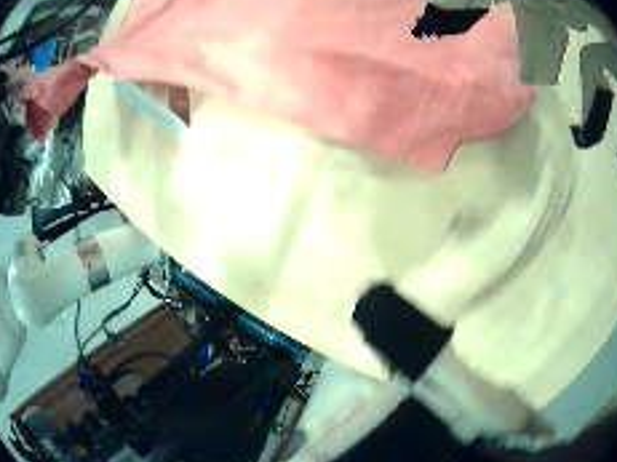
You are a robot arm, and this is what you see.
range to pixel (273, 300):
8 in
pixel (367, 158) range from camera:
5 in
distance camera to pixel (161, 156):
8 in
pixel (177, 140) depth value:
8 in
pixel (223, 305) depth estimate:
13 in
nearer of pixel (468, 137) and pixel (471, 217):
pixel (468, 137)
